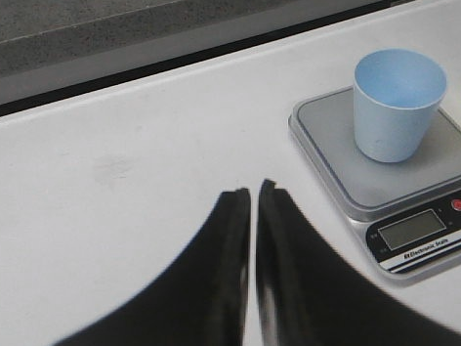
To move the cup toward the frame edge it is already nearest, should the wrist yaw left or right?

left

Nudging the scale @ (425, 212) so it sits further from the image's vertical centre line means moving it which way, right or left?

right

